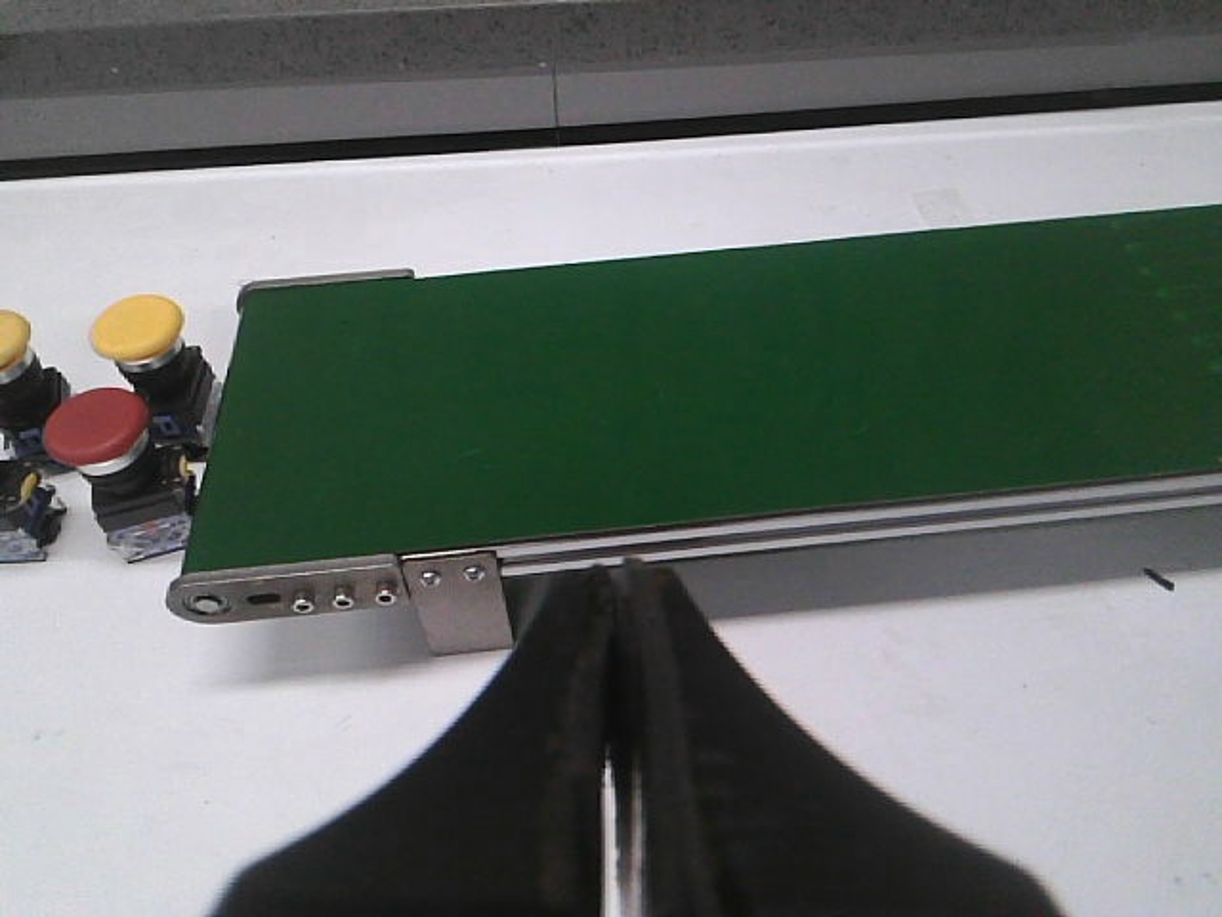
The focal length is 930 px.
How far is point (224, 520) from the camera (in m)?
0.342
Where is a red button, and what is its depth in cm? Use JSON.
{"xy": [96, 428], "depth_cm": 36.6}
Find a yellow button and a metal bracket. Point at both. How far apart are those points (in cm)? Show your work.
Yellow button: pixel (138, 329), depth ≈ 40.2 cm
Metal bracket: pixel (455, 593), depth ≈ 34.7 cm
Offset in the image plane ≈ 17.7 cm
Depth offset = 40.2 - 34.7 = 5.5 cm
Straight-line distance = √(offset in the image plane² + depth offset²) = √(17.7² + 5.5²) = 18.5 cm
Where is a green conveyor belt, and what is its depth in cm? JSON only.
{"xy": [680, 390], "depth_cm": 37.9}
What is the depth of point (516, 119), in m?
0.608
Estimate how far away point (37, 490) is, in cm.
40.4
